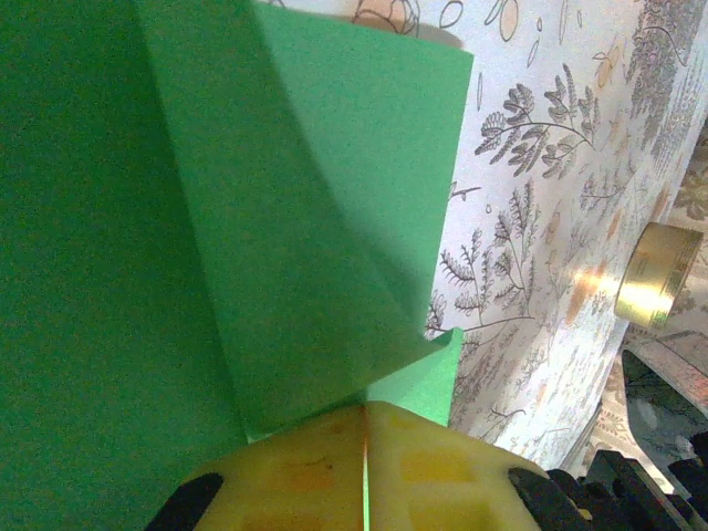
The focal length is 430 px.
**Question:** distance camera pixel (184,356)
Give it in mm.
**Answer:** 65 mm

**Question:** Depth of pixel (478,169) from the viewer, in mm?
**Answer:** 114 mm

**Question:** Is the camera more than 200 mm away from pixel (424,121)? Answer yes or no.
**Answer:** no

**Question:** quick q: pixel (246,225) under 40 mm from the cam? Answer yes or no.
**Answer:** no

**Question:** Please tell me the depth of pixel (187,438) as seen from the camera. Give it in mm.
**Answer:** 70 mm

